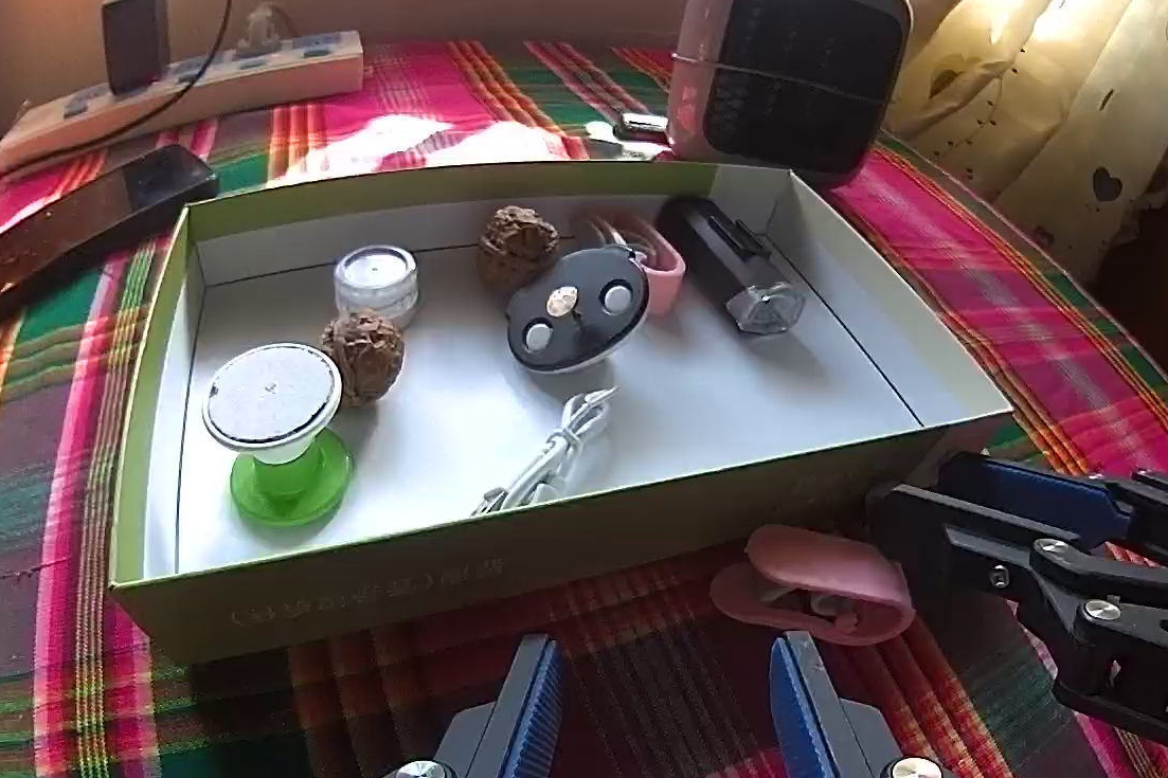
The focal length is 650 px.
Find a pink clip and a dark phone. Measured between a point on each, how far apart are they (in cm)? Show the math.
Pink clip: pixel (855, 594), depth ≈ 14.8 cm
Dark phone: pixel (178, 173), depth ≈ 21.1 cm
Gap across the image ≈ 31.5 cm
Depth gap = 21.1 - 14.8 = 6.3 cm
Total distance = sqrt(gap across the image^2 + depth gap^2) = sqrt(31.5^2 + 6.3^2) = 32.1 cm
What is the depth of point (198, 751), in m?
0.11
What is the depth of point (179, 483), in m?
0.14
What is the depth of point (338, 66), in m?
0.29
